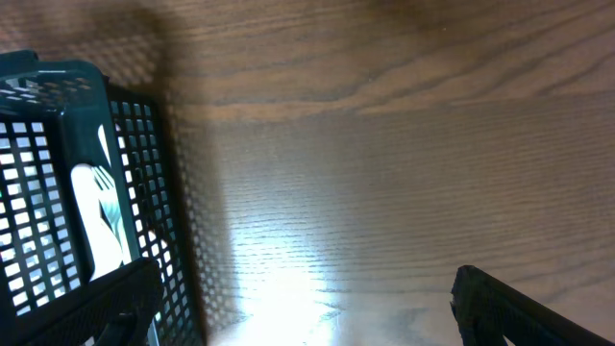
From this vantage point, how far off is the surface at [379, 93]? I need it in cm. About 26.1 cm
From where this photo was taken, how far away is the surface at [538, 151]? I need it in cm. About 25.4 cm
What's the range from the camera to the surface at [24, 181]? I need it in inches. About 10.2 in
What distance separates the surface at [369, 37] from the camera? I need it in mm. About 255 mm
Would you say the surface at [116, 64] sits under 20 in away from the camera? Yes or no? Yes
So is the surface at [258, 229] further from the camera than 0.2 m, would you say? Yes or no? Yes
